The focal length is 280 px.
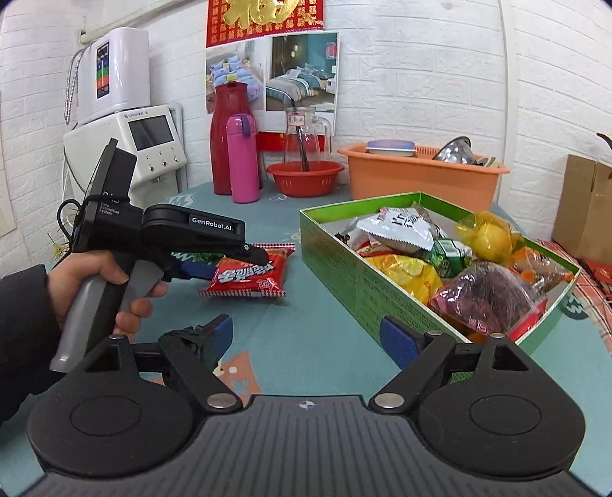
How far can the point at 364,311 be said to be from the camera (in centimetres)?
25.5

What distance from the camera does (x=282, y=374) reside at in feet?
0.715

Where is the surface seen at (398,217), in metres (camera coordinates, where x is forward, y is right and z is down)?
(0.278, 0.090, -0.032)

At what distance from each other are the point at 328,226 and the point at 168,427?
0.346 m

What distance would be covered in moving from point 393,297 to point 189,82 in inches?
36.00

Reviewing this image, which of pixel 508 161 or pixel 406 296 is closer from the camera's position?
pixel 406 296

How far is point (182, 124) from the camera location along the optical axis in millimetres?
826

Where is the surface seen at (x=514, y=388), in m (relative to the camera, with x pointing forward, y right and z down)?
(0.050, 0.051, 0.034)

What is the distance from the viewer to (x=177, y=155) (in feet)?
2.698

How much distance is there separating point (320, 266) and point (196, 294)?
153 millimetres

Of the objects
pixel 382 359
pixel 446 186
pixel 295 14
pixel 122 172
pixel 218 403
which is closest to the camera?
pixel 218 403

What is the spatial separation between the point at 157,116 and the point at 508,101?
1.018 metres

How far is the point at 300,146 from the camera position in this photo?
0.675 m

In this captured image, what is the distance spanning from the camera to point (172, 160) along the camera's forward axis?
0.802m

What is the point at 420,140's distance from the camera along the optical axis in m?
0.660

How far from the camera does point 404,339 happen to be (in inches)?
4.13

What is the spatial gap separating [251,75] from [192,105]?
0.777 ft

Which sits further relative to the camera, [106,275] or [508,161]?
[508,161]

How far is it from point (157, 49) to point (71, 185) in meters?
0.604

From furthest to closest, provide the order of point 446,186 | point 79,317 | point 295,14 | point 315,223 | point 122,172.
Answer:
point 295,14
point 446,186
point 315,223
point 122,172
point 79,317

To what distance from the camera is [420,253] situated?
259mm

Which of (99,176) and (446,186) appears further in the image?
(446,186)

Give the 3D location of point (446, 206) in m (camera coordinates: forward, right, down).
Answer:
(0.383, 0.203, -0.063)
